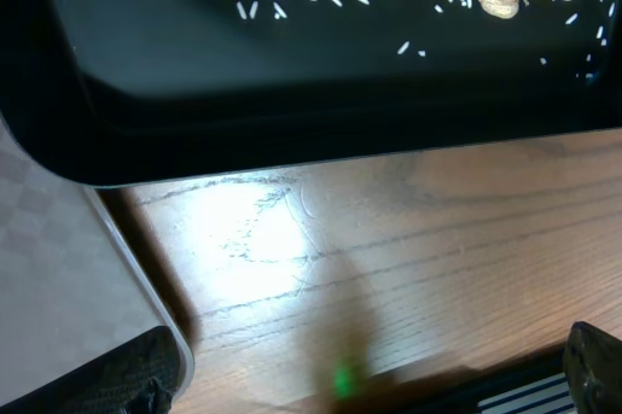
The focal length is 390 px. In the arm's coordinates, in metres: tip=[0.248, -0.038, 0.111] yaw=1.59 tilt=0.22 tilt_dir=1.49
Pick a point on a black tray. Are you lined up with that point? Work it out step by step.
Black tray: at (151, 89)
Where the gripper would land: (311, 178)
Gap right in the picture ≈ -0.067 m
Gap up in the picture ≈ 0.048 m
Picture right, in the arm's axes = (cos(yaw), sin(yaw)) = (cos(1.59), sin(1.59)) = (-0.019, 1.000)
Picture up, in the arm's axes = (-sin(yaw), cos(yaw)) = (-1.000, -0.019)
Move = gap right × picture right + gap up × picture up = -0.067 × (-0.019, 1.000) + 0.048 × (-1.000, -0.019) = (-0.047, -0.068) m
Target = tip + move = (0.248, -0.038) + (-0.047, -0.068) = (0.201, -0.106) m
Distance to move = √((-0.047)² + (-0.068)²) = 0.083 m
Lined up (within 0.02 m)? 0.083 ≥ 0.02, so no
